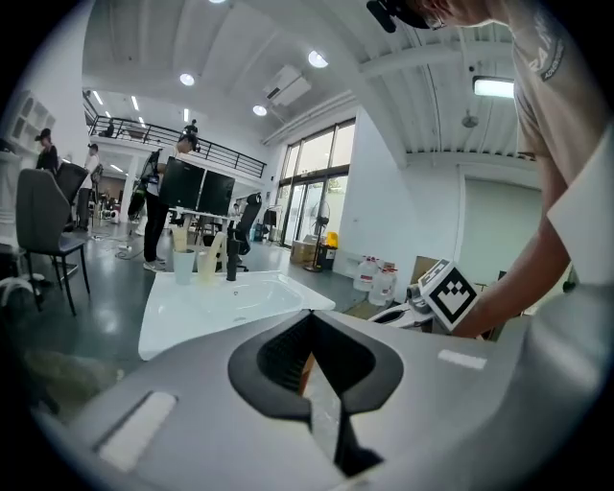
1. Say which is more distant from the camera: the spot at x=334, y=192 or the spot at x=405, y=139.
The spot at x=334, y=192.
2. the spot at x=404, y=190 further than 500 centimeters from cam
No.
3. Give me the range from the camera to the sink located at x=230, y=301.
42 centimeters.
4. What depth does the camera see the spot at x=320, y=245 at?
328 centimeters.
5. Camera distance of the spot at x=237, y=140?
510 centimeters.
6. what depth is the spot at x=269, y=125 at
554 centimeters.
